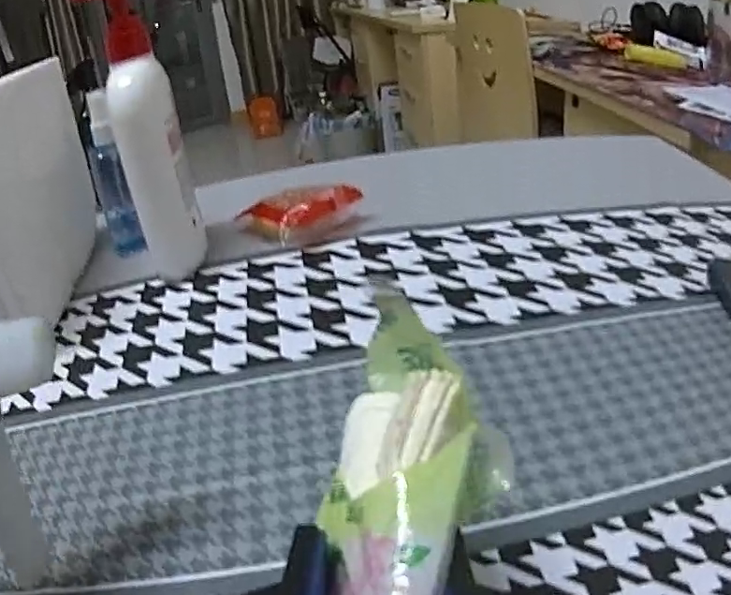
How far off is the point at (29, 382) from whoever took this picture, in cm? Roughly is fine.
15 cm
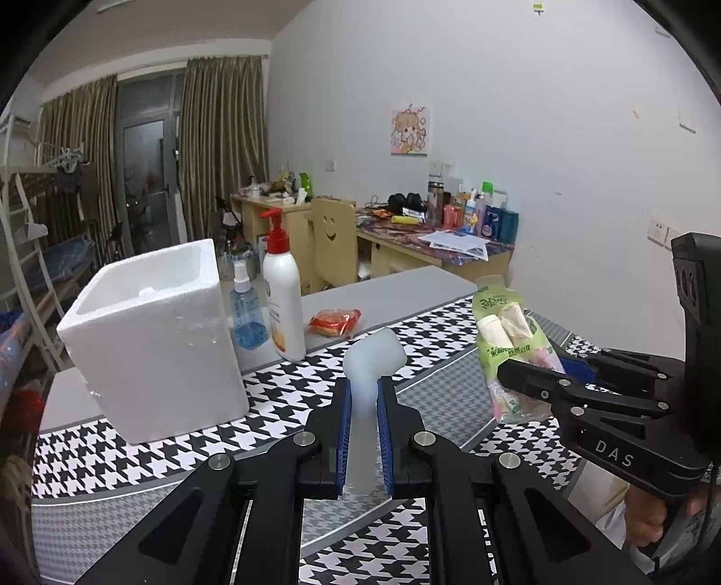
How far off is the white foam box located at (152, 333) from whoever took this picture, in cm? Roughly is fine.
18 cm
